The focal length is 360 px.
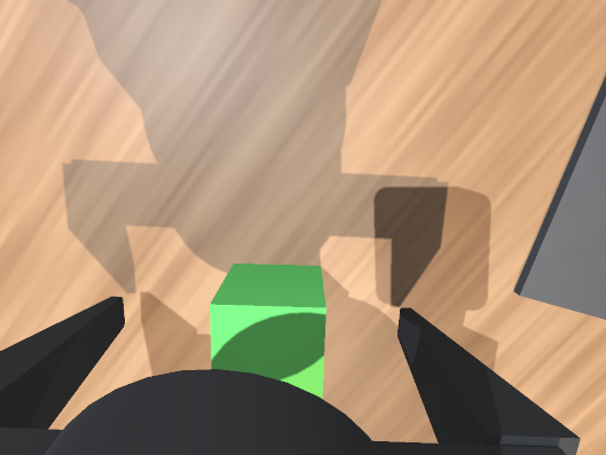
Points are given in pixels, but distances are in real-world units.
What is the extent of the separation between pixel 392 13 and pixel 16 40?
0.379ft

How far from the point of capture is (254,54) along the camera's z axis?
0.11 m

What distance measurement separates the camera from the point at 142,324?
0.13 metres

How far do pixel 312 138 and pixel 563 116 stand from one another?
0.259 feet

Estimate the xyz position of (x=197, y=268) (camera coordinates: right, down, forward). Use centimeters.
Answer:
(-3.7, 1.4, 12.4)

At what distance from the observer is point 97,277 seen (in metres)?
0.12

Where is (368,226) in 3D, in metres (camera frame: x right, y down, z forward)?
(0.022, -0.001, 0.120)

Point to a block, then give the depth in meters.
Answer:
[270,323], 0.094 meters

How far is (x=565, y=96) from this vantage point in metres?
0.11

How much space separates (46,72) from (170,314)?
3.47 inches

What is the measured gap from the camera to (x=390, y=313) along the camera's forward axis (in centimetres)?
12.7

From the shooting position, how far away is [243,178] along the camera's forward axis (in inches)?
4.58

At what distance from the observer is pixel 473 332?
5.08 inches

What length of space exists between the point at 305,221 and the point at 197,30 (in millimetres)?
68

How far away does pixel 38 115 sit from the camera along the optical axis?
0.11 m
